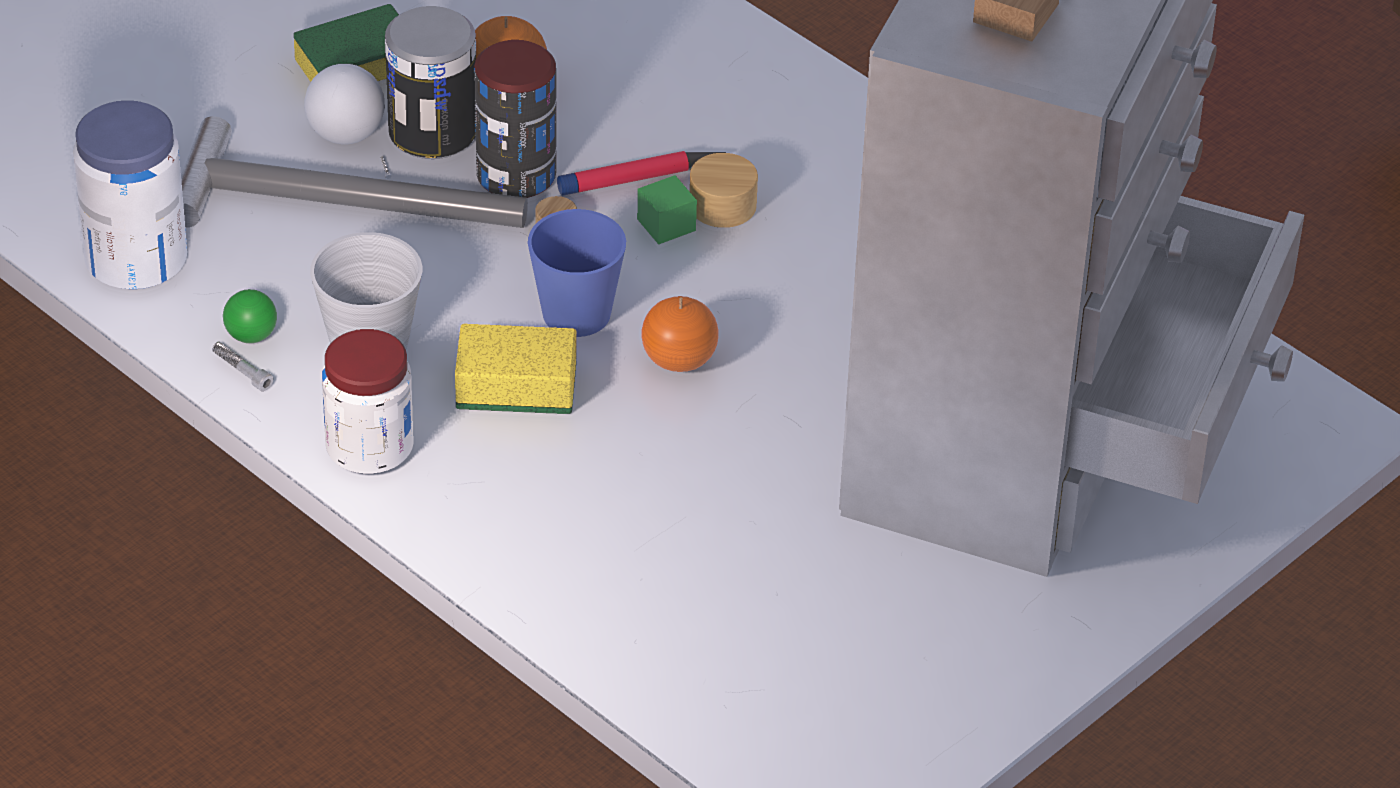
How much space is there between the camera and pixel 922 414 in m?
3.08

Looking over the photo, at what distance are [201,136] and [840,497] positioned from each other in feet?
2.14

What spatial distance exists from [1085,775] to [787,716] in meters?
0.96

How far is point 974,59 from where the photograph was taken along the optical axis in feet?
9.42

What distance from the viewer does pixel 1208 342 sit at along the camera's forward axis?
3.18 metres

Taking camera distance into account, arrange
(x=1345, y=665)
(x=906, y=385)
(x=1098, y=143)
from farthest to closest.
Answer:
(x=1345, y=665)
(x=906, y=385)
(x=1098, y=143)

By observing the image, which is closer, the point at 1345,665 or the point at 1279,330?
the point at 1345,665

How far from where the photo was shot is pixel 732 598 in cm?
312.1

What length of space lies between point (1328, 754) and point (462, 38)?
45.55 inches

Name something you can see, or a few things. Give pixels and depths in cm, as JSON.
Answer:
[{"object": "jar", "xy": [130, 195], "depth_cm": 327.1}, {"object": "can", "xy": [431, 82], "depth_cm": 340.7}]

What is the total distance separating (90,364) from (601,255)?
1.13 meters

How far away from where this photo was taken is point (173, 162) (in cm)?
328.2

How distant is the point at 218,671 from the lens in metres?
4.01

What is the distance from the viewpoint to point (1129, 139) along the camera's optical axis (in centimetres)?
288.6

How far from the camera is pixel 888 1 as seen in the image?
15.645 feet

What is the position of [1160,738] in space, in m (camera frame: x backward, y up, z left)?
(-3.978, -0.328, -0.439)

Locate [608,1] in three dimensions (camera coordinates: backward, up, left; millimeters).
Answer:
(-3625, 341, 80)

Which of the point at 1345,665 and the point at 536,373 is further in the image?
the point at 1345,665
